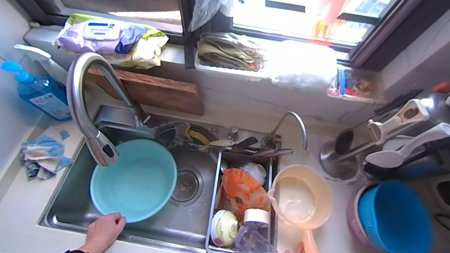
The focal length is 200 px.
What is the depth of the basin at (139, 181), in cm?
84.2
